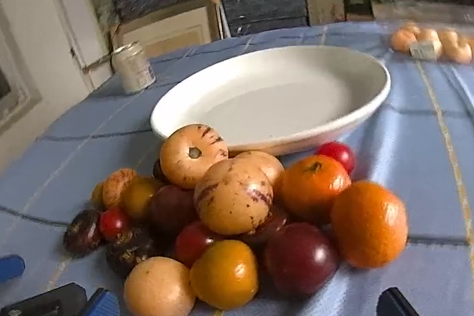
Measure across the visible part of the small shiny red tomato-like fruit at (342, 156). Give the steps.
Actual size ≈ 2.8 cm
Edge pixels: (323, 144), (355, 164)
Size in the image = √((355 - 323)² + (164 - 144)²) = 38 px
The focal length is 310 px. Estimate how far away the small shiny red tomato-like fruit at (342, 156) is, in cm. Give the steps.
Distance from the camera = focal length × actual size / size in the image = 310 × 2.8 / 38 = 22.8 cm
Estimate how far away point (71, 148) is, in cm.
42.8
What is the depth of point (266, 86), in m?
0.39
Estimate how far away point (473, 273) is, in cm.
14.6
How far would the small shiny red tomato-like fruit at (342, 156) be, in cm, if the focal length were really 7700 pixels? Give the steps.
Distance from the camera = focal length × actual size / size in the image = 7700 × 2.8 / 38 = 567.4 cm
